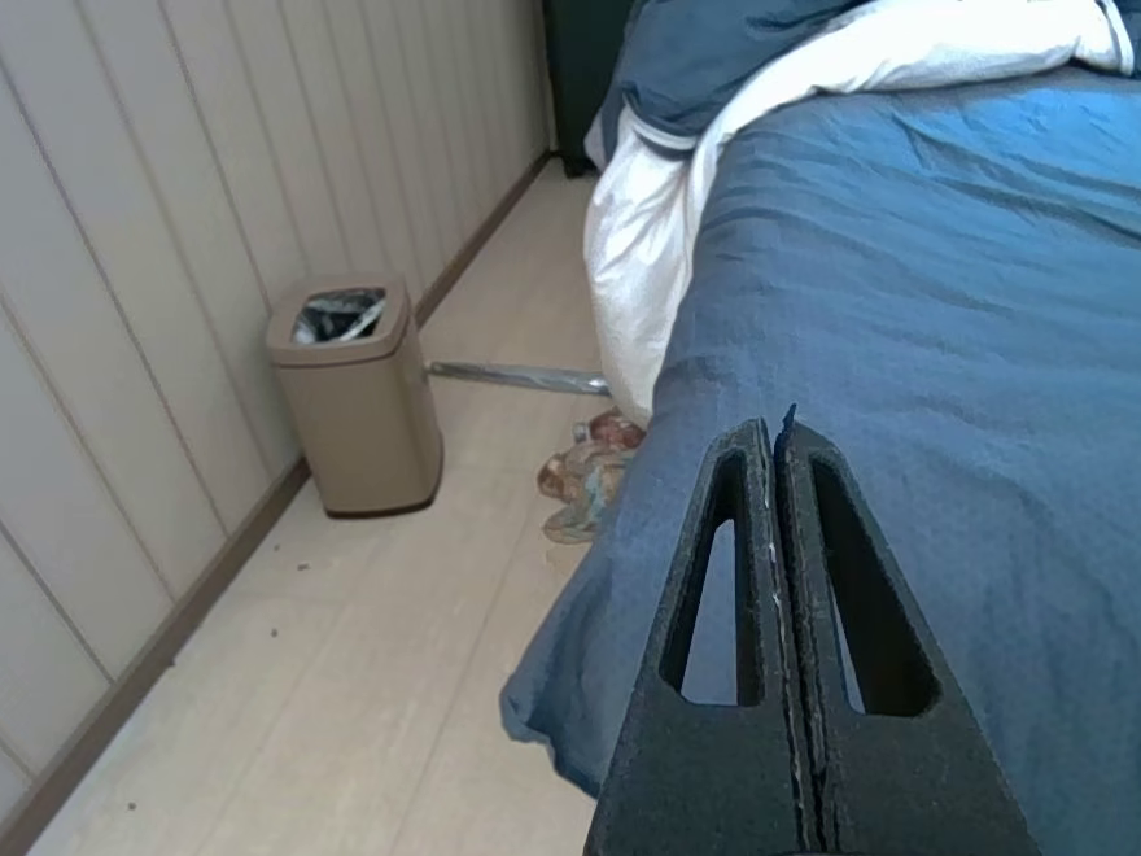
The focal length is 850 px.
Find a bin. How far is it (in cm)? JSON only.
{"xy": [346, 354], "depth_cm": 94.0}
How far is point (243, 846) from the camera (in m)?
0.73
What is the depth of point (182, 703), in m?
0.84
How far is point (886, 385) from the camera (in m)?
0.43
